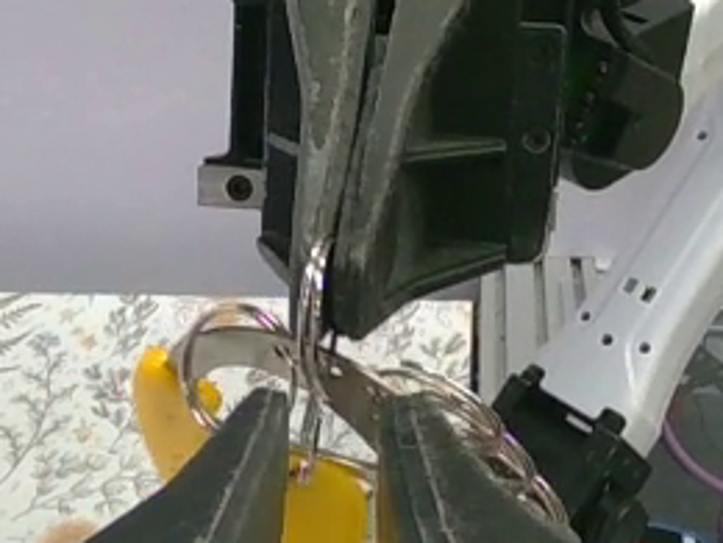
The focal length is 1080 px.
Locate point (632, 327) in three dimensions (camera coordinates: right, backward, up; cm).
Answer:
(13.0, -52.2, -2.7)

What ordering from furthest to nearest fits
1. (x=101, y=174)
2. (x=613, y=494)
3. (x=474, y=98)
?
(x=101, y=174), (x=613, y=494), (x=474, y=98)

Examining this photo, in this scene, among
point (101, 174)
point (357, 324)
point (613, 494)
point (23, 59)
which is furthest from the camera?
point (101, 174)

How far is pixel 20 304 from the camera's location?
33.51 inches

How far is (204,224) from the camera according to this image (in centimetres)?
87.5

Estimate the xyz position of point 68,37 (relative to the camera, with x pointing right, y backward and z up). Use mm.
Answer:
(-212, -781, 169)

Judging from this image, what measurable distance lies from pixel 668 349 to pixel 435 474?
0.430 metres

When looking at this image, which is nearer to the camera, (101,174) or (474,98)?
(474,98)

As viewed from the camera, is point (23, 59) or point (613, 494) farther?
point (23, 59)

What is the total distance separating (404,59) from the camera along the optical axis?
179mm

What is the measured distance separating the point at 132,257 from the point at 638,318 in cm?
49.8

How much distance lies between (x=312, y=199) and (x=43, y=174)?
0.738m

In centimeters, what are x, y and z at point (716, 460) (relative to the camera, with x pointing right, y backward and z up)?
(22.9, -69.9, -12.2)

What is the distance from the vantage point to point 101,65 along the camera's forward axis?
79.3 centimetres

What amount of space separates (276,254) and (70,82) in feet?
2.098

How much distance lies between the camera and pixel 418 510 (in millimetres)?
100

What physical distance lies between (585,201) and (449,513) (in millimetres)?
770

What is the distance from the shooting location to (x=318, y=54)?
0.180 m

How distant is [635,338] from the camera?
51.9cm

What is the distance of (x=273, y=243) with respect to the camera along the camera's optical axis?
0.716ft

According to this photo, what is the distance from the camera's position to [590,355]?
52.6 centimetres

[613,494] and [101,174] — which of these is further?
[101,174]

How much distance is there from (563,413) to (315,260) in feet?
1.268
